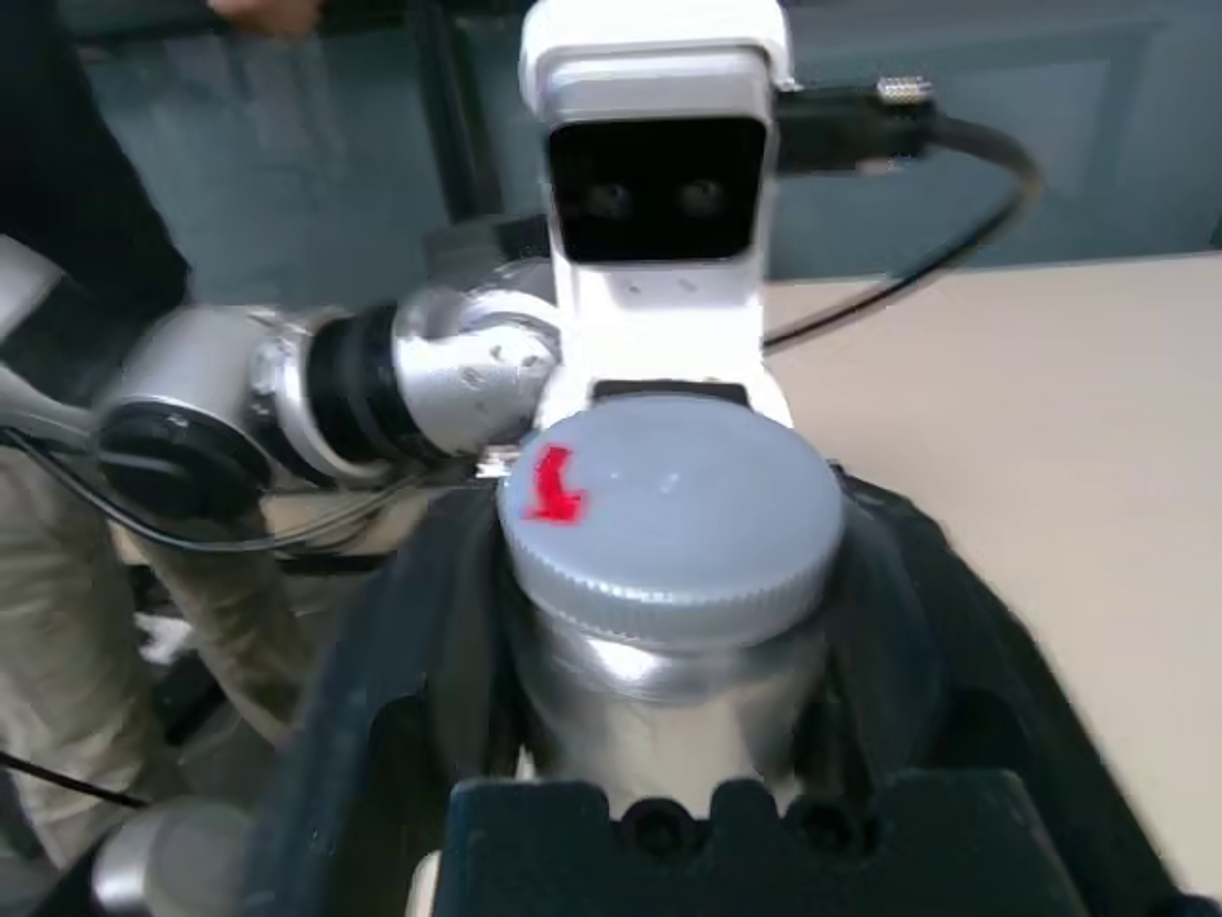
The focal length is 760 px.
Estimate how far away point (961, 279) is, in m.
0.662
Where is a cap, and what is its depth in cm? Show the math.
Pixel: (669, 505)
Endpoints: (503, 525), (844, 525)
Size in the image = 844 - 503 = 341 px
Physical size: about 4.7 cm
Depth = focal length * physical size / size in the image = 760 * 4.7 / 341 = 10.5 cm
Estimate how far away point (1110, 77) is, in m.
1.102
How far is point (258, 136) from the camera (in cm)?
121.0
